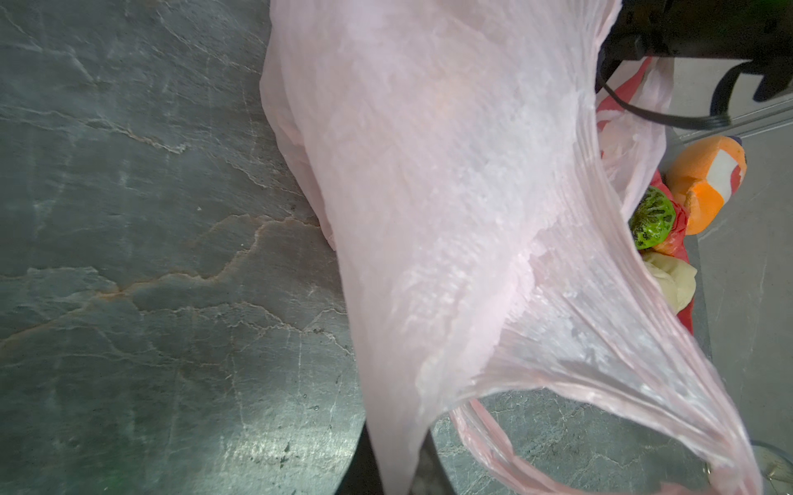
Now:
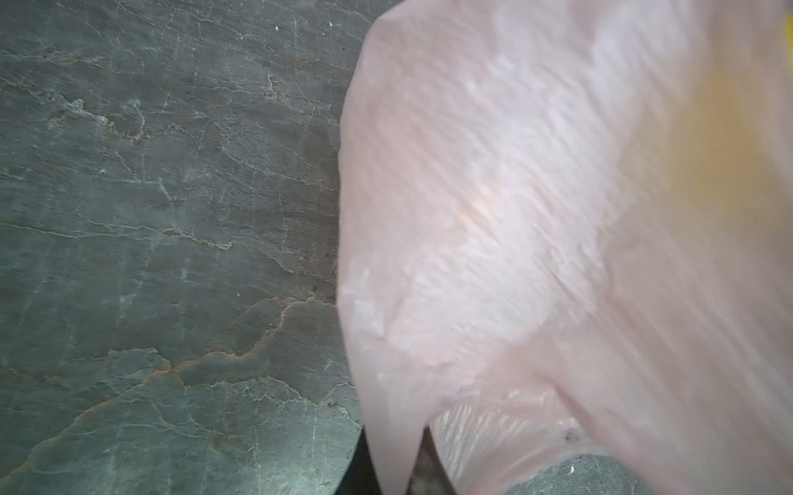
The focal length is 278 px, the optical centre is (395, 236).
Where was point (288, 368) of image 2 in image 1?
[266, 294]
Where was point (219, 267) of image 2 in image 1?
[170, 173]
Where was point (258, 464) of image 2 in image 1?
[238, 392]
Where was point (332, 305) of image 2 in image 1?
[315, 226]
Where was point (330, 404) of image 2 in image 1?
[316, 330]
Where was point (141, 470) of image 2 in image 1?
[95, 403]
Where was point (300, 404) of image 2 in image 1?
[283, 330]
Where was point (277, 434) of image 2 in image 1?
[258, 361]
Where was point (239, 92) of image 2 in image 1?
out of view
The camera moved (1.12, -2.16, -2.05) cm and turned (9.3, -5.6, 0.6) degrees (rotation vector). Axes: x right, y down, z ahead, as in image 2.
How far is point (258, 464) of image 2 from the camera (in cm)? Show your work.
Same point in image 1: (238, 392)
Lens distortion: small, but non-square pixels can throw off triangulation
Estimated depth ≈ 14.9 cm
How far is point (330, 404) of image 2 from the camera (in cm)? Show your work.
Same point in image 1: (316, 330)
Lens distortion: small, but non-square pixels can throw off triangulation
Estimated depth ≈ 17.2 cm
